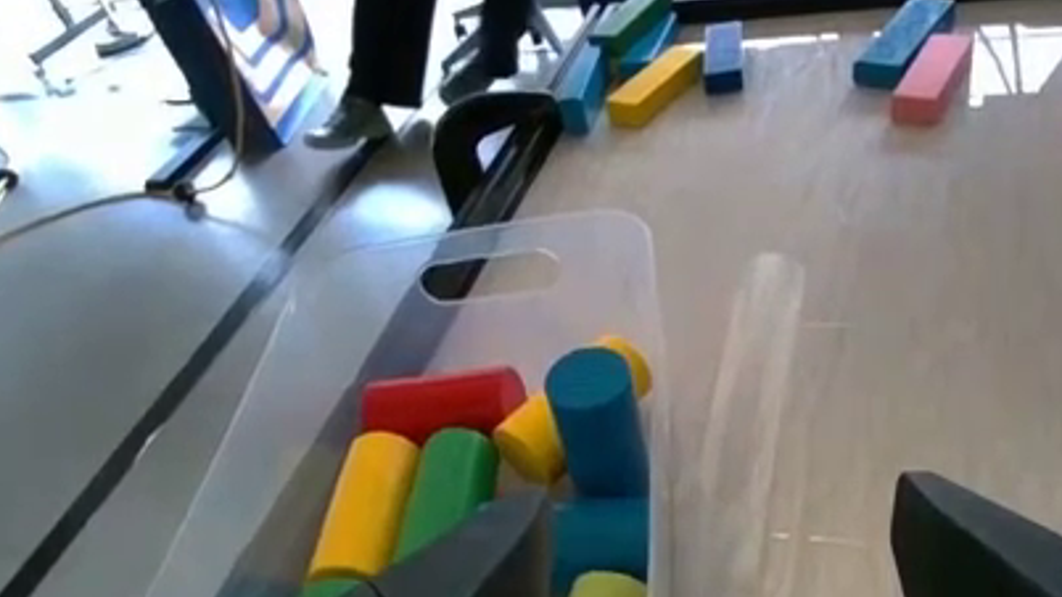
The distance from the camera to the blue cylinder near (590, 379) comes out to 28 cm.
The estimated length of the blue cylinder near (590, 379) is 5 cm.
For the red cylinder near (466, 400) versus the blue block near (923, 17), the deeper object is the blue block.
